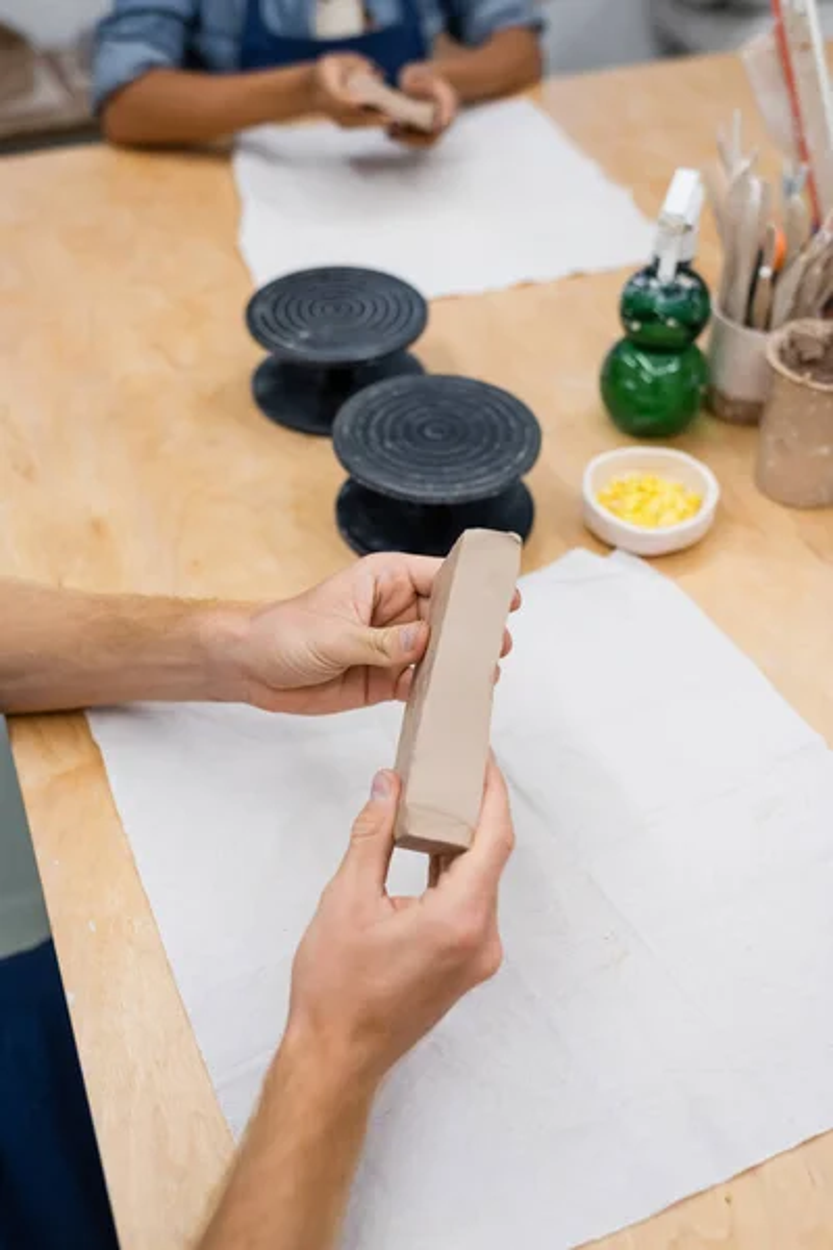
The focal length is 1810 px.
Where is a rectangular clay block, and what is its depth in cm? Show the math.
Location: (455, 696)
Edge pixels: (425, 851), (488, 530)
Span in pixels = √((488 - 425)² + (851 - 530)²) = 327 px
Physical span ≈ 18.4 cm
Distance from the camera = focal length · physical span / span in pixels = 1810 · 18.4 / 327 = 101.8 cm
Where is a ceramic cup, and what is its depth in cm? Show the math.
Location: (738, 371)
Edge pixels: (717, 305), (744, 423)
Span in pixels = √((744 - 717)² + (423 - 305)²) = 121 px
Physical span ≈ 9.1 cm
Distance from the camera = focal length · physical span / span in pixels = 1810 · 9.1 / 121 = 136.1 cm
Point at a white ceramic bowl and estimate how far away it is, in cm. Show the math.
Location: (661, 469)
Edge pixels: (584, 496), (717, 503)
Span in pixels = √((717 - 584)² + (503 - 496)²) = 133 px
Physical span ≈ 9.5 cm
Distance from the camera = focal length · physical span / span in pixels = 1810 · 9.5 / 133 = 129.3 cm
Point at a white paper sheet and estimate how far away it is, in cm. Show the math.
Location: (434, 205)
Edge pixels: (242, 196), (646, 221)
Span in pixels = √((646 - 242)² + (221 - 196)²) = 405 px
Physical span ≈ 36.7 cm
Distance from the camera = focal length · physical span / span in pixels = 1810 · 36.7 / 405 = 164.0 cm
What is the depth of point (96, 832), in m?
1.10
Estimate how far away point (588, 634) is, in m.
1.21
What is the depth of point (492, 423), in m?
1.25
